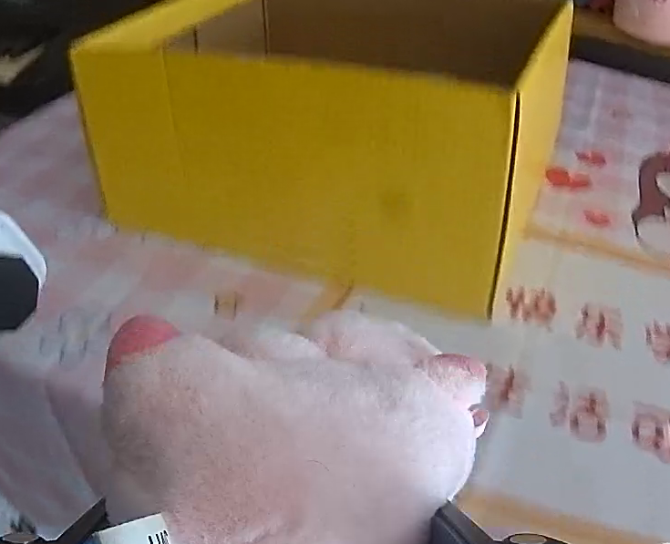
Given the pink plush toy at (286, 469) and point (49, 70), return the one farther from the camera.
Point (49, 70).
How far away does point (633, 176) sit from the point where this was shot?
18.1 inches.
Which has the larger depth value, point (30, 55) or point (15, 142)?
Point (30, 55).
between point (170, 75) and point (147, 414) which is further from camera
Point (170, 75).
If I'm looking through this camera, how far away is point (621, 473)?
10.0 inches.
